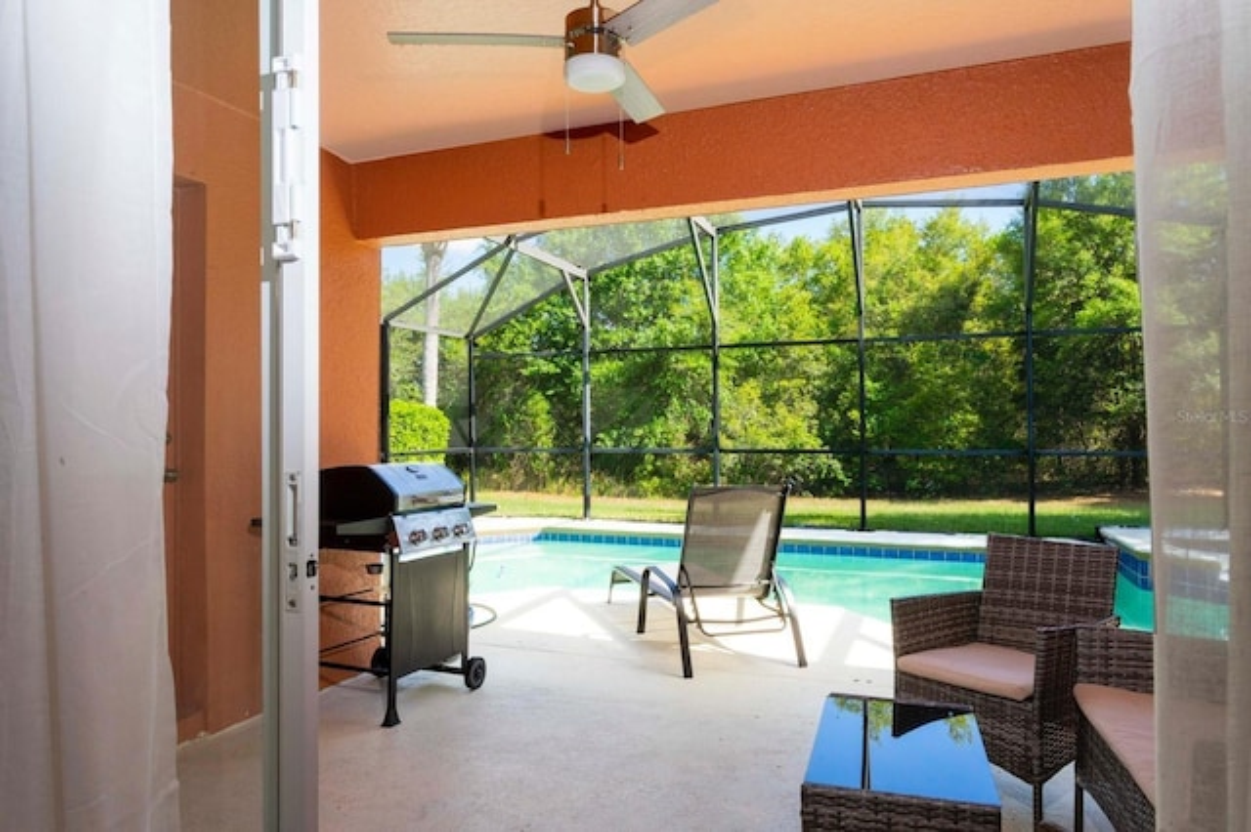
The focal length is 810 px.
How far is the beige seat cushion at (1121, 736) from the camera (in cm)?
219.4
